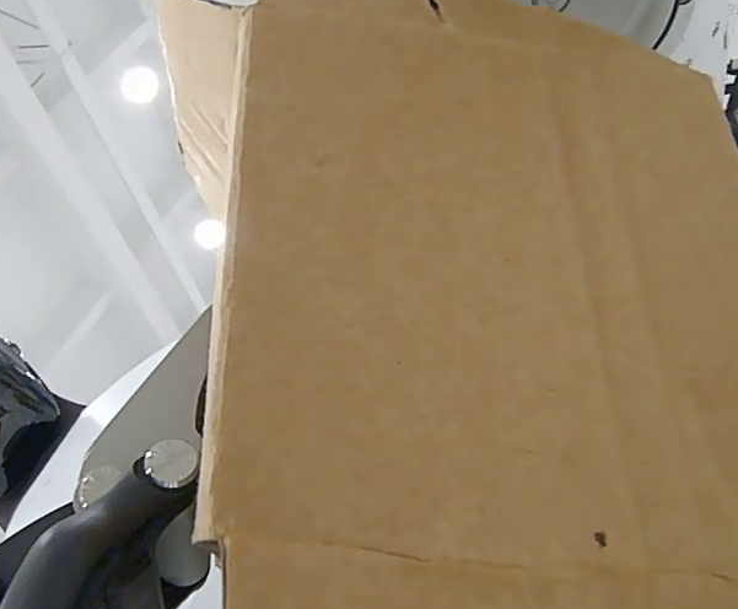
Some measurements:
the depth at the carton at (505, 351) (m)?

0.069

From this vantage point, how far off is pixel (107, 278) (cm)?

370.8

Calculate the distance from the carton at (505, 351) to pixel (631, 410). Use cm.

1.6

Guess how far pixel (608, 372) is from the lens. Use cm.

7.2

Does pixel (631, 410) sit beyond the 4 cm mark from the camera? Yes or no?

yes

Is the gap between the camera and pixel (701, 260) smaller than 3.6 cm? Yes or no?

no

